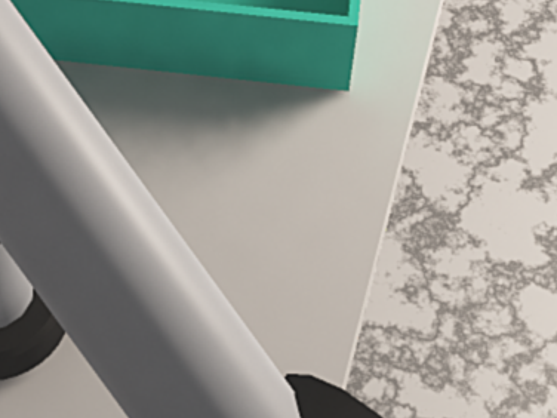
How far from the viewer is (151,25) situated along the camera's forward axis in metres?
0.874

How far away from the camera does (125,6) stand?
85.9 centimetres

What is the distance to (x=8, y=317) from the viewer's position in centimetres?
75.2

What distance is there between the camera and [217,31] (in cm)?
87.2

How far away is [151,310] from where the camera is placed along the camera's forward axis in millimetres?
435

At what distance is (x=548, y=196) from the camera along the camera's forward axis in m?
1.883

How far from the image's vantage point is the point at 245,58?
0.894 m

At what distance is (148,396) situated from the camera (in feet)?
1.439

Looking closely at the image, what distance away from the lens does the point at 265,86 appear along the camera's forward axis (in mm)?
913
